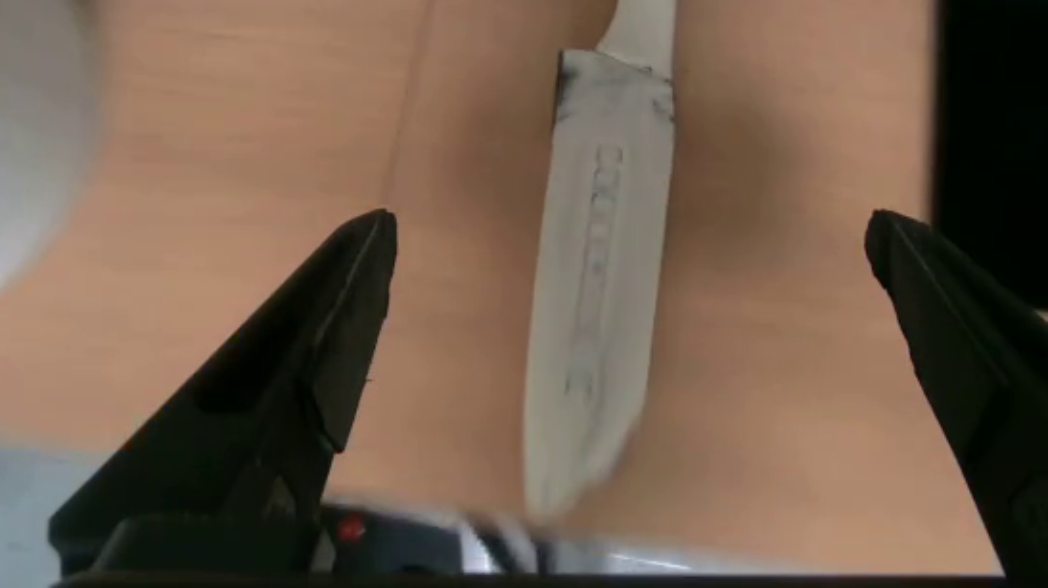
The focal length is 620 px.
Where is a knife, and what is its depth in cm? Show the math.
Location: (600, 257)
Edges: (544, 202), (666, 215)
Apparent span = √((666 - 544)² + (215 - 202)²) = 123 px
True span ≈ 4.2 cm
Depth = focal length · true span / apparent span = 620 · 4.2 / 123 = 21.2 cm
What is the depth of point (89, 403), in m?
0.214
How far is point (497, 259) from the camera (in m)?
0.219
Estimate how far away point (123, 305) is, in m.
0.221
